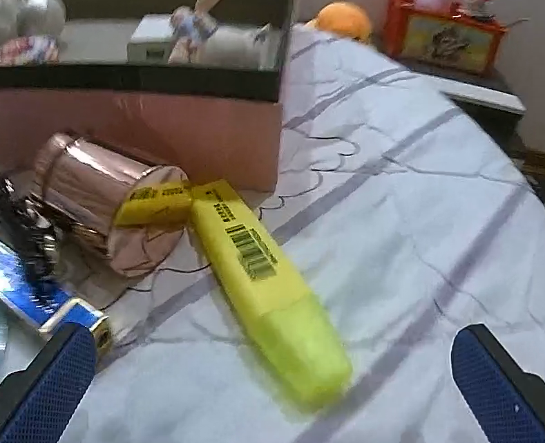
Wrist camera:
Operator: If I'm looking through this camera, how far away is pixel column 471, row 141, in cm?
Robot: About 23.4 cm
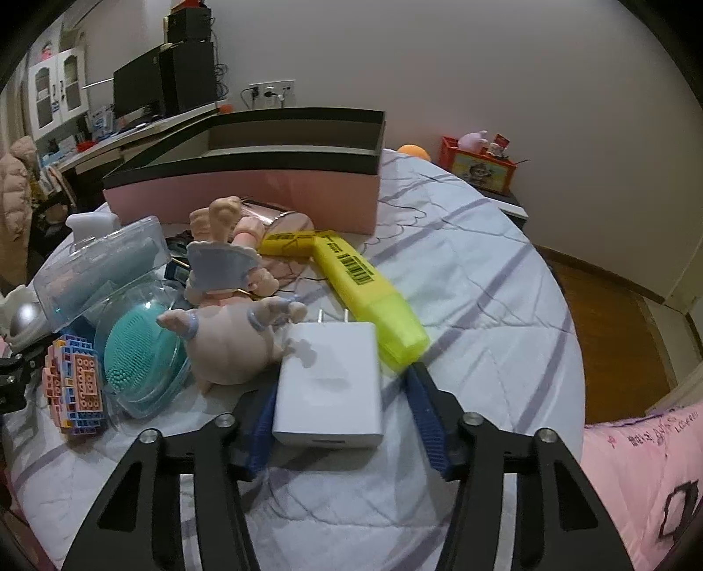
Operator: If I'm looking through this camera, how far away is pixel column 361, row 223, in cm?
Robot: About 18.0 cm
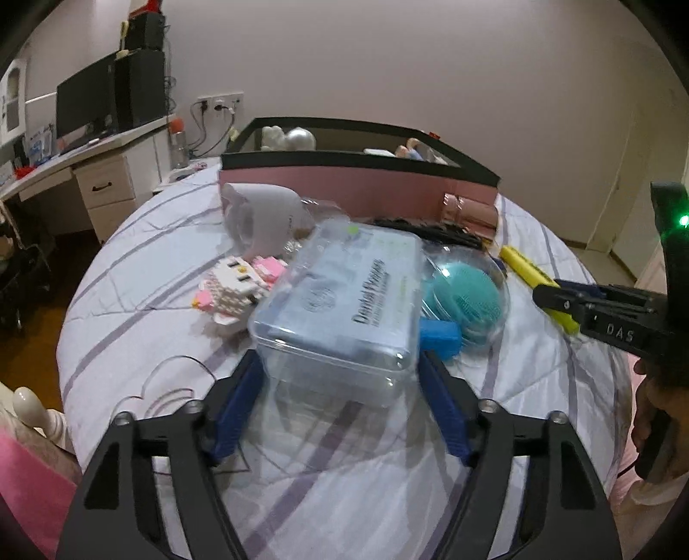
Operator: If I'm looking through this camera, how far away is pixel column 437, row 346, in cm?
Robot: About 11.9 cm
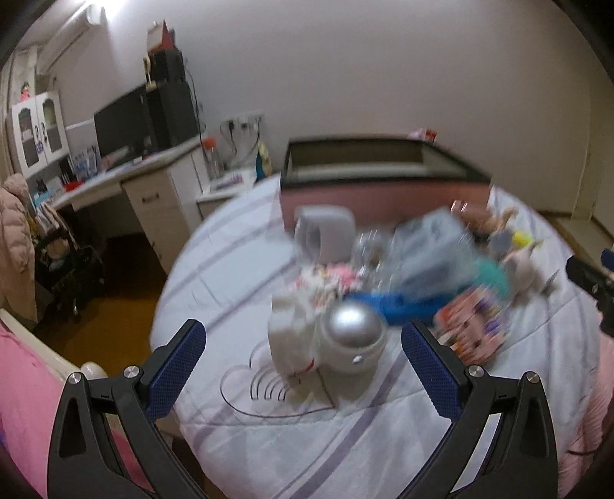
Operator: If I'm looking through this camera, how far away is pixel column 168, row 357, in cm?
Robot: About 7.4 cm
